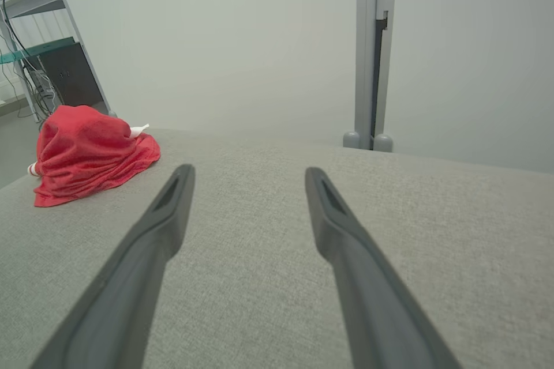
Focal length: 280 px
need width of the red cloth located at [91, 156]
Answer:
10.6 centimetres
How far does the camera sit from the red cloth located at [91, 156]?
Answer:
36.1 centimetres
